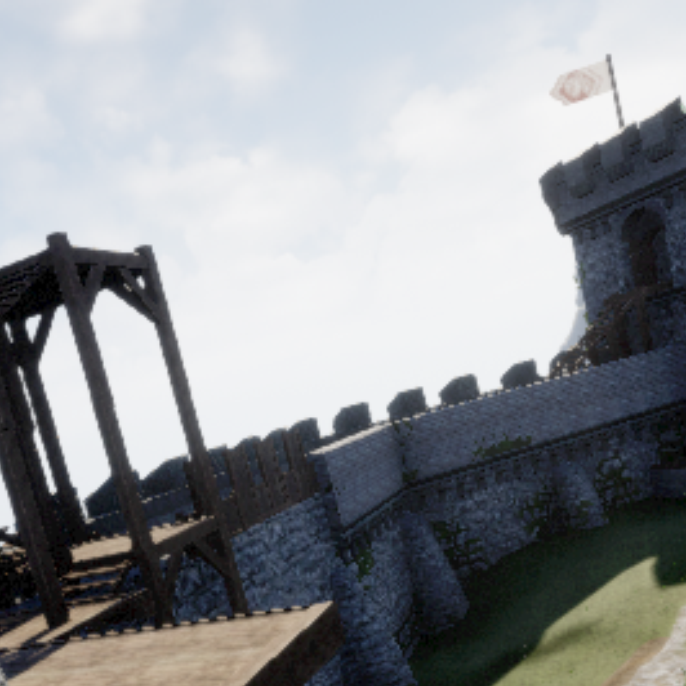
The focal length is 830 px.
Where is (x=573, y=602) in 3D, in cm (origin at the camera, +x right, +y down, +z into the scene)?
(812, 922, 2847)

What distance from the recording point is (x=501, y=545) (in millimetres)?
36125

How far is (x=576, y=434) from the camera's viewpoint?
3812 centimetres

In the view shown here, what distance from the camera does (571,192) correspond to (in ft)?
152

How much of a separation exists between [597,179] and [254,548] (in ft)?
101

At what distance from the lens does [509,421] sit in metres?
36.7

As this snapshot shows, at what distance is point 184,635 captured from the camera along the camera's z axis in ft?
32.7

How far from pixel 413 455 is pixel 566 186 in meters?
19.6

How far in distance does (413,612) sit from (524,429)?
968 cm

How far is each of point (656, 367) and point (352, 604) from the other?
21765 millimetres

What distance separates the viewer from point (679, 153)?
40.8 metres

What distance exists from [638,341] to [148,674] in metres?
40.3

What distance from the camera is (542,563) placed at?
3359 cm

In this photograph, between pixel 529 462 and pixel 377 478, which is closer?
pixel 377 478

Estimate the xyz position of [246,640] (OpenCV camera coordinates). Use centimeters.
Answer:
(-112, 347, 905)

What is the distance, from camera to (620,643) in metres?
23.4

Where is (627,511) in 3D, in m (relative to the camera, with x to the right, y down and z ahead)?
(12.94, 7.96, 38.06)

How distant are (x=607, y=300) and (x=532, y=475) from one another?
36.5ft

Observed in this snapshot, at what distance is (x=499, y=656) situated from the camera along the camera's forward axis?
87.4 feet
